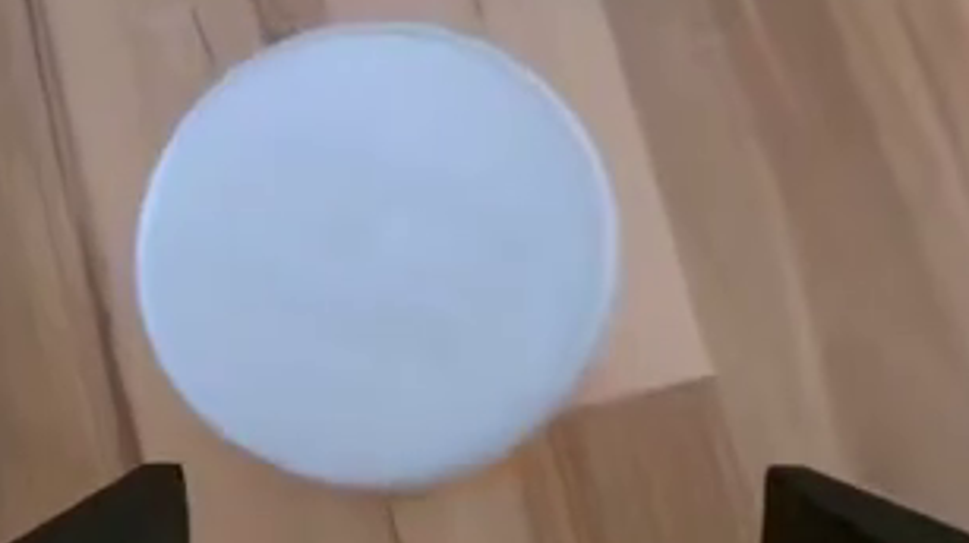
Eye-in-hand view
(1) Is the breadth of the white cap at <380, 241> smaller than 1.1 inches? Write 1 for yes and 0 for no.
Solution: 0
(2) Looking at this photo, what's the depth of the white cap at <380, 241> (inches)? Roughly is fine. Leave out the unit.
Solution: 4
